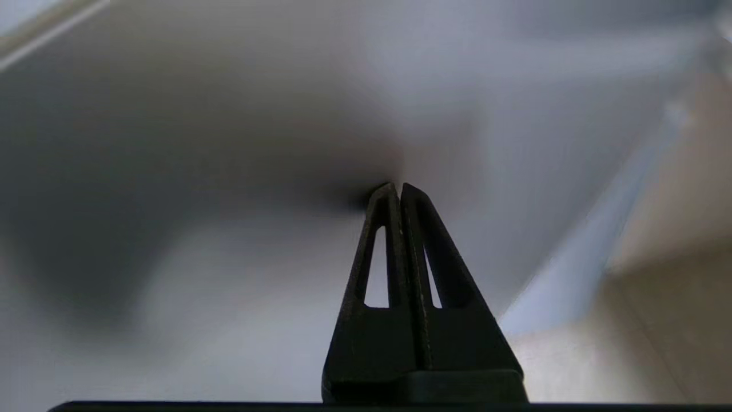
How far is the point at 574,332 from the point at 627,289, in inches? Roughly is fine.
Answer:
8 inches
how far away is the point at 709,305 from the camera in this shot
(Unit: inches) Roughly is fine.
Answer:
39 inches
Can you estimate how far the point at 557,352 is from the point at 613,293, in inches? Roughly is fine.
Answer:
10 inches
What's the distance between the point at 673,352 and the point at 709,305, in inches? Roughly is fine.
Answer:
7 inches
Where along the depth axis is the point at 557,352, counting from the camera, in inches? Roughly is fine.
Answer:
41 inches
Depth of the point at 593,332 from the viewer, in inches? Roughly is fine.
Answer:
41 inches
